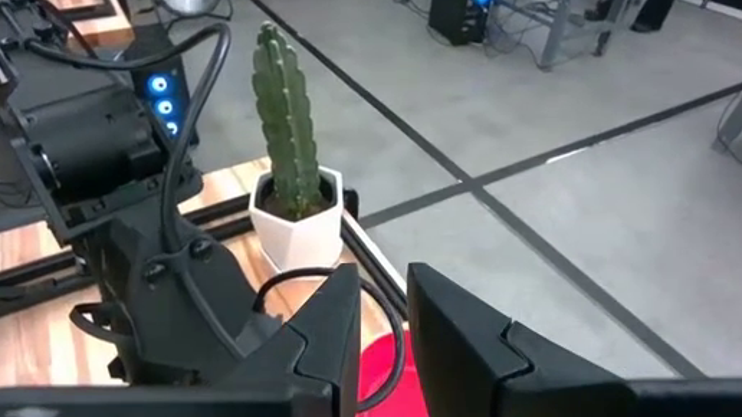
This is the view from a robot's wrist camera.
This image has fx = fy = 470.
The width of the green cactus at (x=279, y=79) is 0.061m.
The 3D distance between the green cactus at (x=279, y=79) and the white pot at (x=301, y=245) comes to 0.230m.
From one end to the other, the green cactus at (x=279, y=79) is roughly 0.262m.
